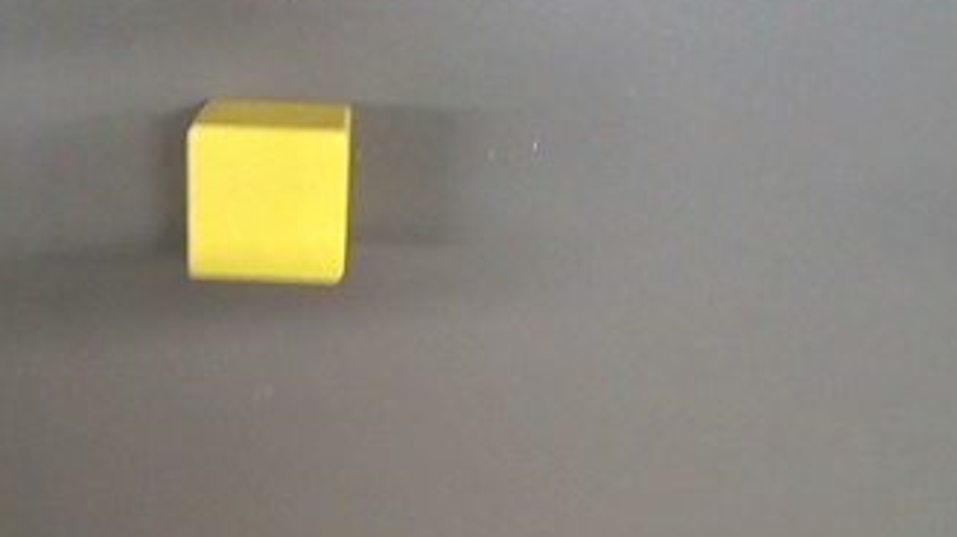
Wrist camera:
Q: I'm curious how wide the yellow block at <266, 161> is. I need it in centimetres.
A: 5.0 centimetres
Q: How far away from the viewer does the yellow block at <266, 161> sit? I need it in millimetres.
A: 361 millimetres
